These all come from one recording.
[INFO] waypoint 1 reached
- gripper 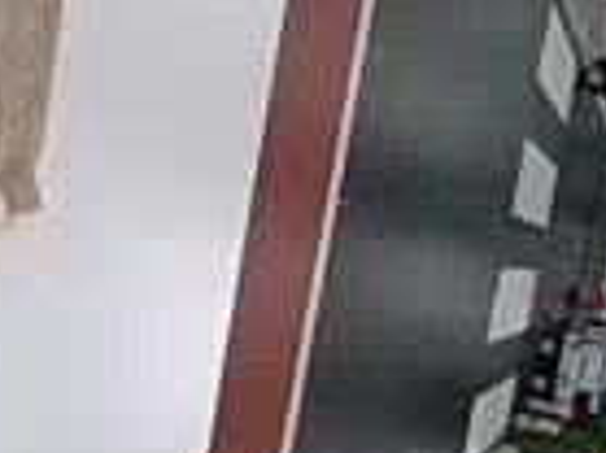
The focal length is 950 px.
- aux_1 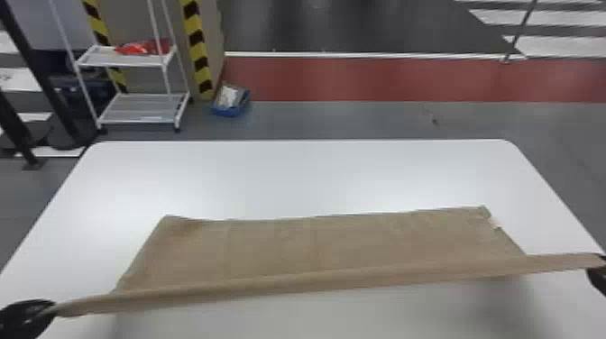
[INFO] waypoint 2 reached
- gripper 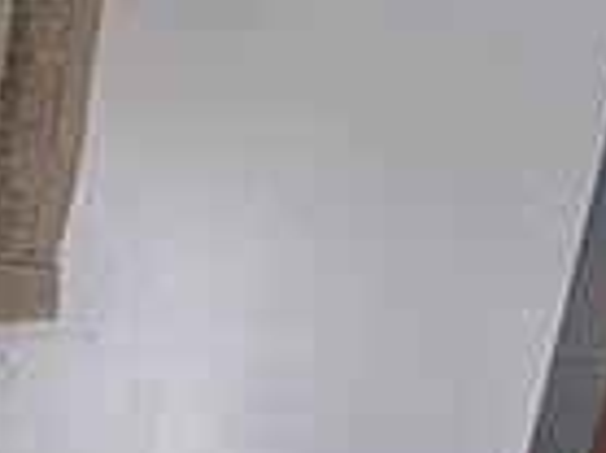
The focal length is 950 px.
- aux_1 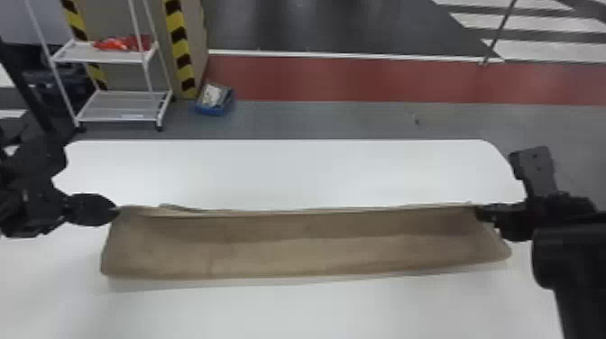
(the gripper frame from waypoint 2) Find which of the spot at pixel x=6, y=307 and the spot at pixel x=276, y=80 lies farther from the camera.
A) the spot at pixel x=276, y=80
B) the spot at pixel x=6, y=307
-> A)
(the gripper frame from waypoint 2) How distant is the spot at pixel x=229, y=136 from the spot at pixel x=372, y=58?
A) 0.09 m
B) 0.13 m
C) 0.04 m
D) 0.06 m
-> D)
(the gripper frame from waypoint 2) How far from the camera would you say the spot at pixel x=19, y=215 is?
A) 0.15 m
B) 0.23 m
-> B)
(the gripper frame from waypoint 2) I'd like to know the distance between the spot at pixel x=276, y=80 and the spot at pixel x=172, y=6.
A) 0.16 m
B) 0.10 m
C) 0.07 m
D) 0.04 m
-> D)
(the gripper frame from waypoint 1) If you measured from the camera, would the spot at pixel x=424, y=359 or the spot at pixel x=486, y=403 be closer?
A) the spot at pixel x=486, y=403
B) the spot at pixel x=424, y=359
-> B)
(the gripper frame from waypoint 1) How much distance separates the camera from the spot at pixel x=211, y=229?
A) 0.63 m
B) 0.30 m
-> A)
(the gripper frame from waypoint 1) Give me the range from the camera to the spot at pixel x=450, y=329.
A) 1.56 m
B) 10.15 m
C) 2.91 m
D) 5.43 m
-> D)
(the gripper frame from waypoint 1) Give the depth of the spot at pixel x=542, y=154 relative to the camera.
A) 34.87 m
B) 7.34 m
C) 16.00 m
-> B)
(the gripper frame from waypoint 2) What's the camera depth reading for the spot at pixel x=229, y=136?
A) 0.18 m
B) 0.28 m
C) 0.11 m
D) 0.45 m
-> B)
